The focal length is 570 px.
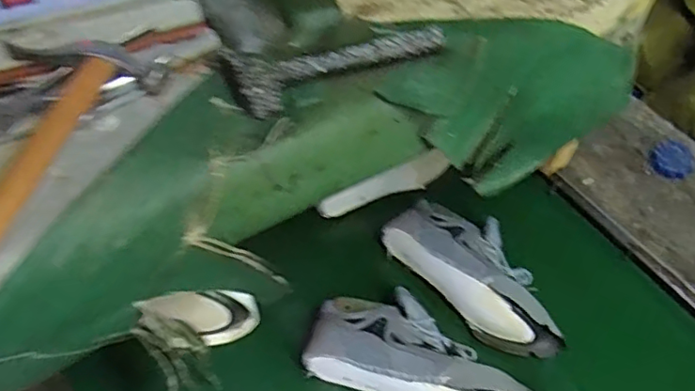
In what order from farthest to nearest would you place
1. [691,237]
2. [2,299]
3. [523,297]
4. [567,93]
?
[691,237] > [523,297] > [567,93] > [2,299]

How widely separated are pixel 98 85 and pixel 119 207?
0.125 metres

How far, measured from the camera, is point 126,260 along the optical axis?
44.7 cm

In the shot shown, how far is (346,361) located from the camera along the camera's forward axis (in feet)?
2.267

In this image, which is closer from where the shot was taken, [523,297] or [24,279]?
[24,279]

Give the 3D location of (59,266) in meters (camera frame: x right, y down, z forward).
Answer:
(-0.213, 0.052, 0.420)

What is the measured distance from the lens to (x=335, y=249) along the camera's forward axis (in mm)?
912

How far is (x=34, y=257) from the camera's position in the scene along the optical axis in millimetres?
413

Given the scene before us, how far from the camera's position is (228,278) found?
52.3 centimetres

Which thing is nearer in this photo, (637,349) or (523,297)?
(523,297)

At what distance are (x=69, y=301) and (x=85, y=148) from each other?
0.404 feet

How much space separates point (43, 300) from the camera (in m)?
0.427

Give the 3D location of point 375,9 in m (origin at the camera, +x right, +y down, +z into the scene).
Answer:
(0.029, -0.197, 0.604)

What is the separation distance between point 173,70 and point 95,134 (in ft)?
0.320

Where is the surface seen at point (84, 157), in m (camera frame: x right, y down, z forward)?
(-0.213, -0.031, 0.459)

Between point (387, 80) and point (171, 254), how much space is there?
0.806 ft

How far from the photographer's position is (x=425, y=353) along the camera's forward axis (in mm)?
691

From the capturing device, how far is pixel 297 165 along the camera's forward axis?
49.3 centimetres

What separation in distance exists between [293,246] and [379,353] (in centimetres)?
24.6

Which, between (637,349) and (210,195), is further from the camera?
(637,349)

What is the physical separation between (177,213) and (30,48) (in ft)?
0.660

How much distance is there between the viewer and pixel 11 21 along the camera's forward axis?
19.54 inches

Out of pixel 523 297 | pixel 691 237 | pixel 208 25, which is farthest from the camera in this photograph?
pixel 691 237
